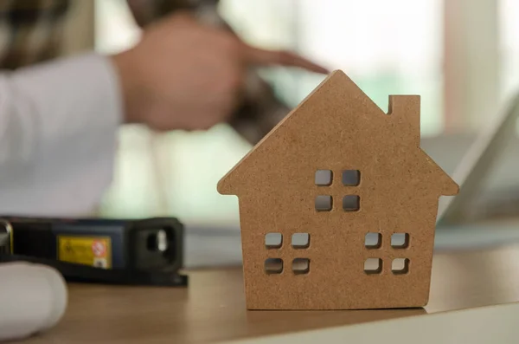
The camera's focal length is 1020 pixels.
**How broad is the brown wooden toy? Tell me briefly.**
roughly 0.104 m

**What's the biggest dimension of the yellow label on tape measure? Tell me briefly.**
It comes to about 0.031 m.

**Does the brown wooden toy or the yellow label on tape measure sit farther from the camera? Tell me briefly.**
The yellow label on tape measure, by depth.

